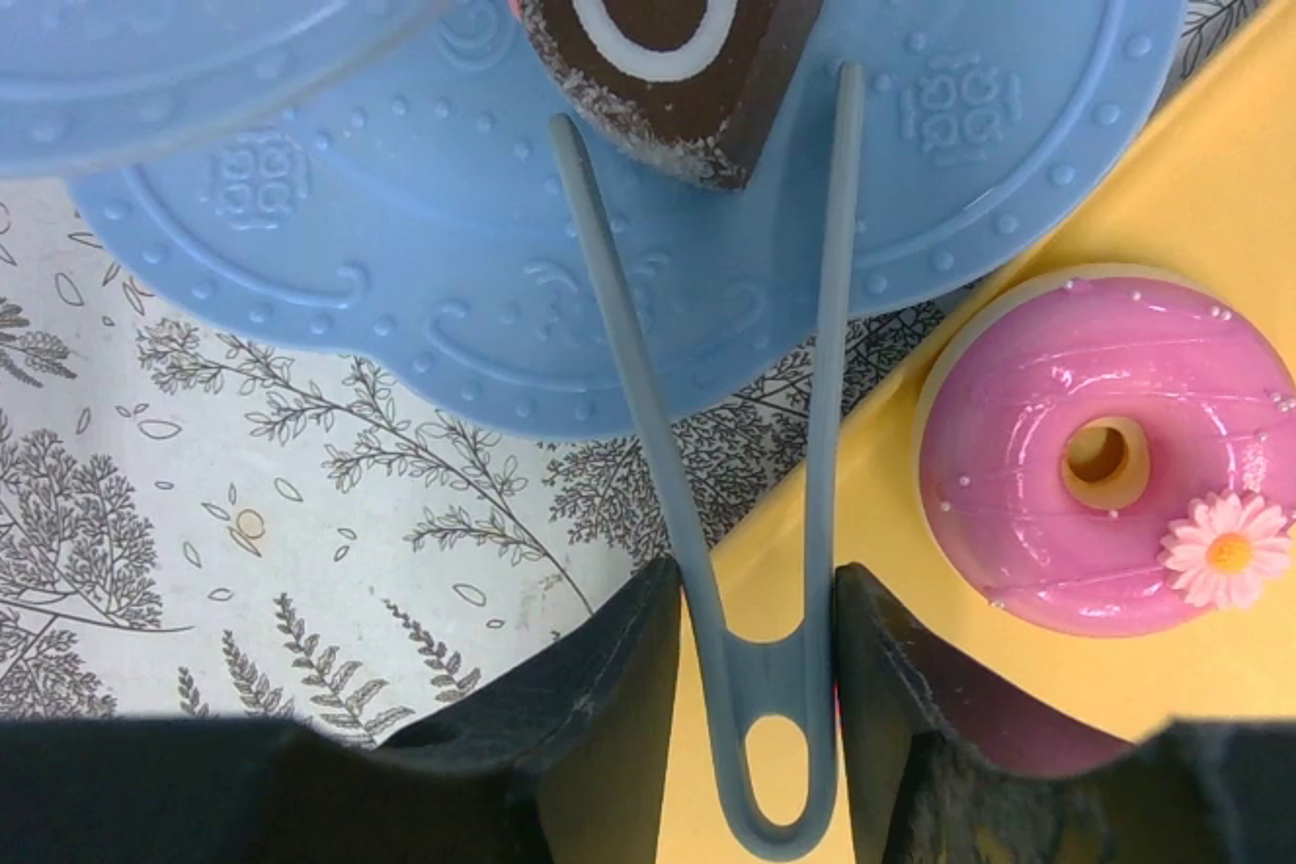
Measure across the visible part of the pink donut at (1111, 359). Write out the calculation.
Actual span: about 6.3 cm
Opposite edges: (966, 578), (1244, 320)
Span in pixels = sqrt((1244 - 966)^2 + (578 - 320)^2) = 379 px
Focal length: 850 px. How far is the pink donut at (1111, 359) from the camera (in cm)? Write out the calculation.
Distance from the camera = focal length * actual span / span in pixels = 850 * 6.3 / 379 = 14.1 cm
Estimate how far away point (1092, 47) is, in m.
0.149
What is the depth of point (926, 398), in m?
0.158
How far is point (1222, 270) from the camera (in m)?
0.164
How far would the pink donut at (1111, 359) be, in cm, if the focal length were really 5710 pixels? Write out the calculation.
Distance from the camera = focal length * actual span / span in pixels = 5710 * 6.3 / 379 = 94.9 cm
